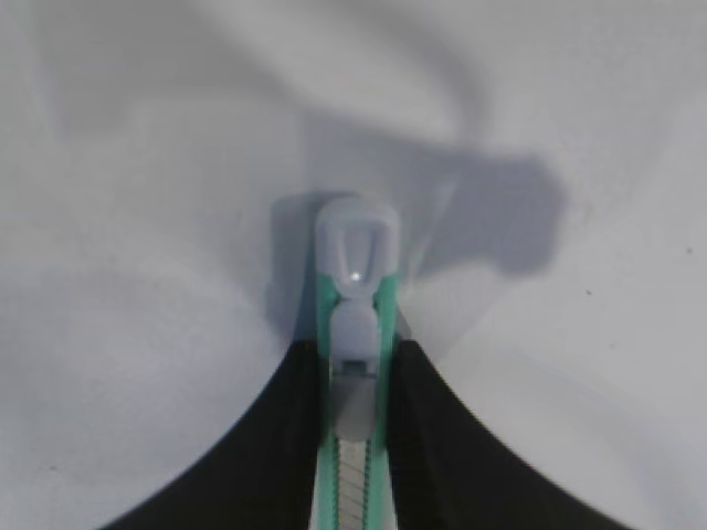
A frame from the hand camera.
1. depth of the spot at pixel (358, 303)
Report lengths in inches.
3.8 inches
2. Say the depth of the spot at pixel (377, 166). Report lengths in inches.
3.9 inches
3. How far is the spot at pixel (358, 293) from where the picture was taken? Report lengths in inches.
3.8 inches
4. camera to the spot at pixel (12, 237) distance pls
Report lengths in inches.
3.9 inches
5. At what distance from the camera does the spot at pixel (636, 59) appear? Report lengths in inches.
3.7 inches
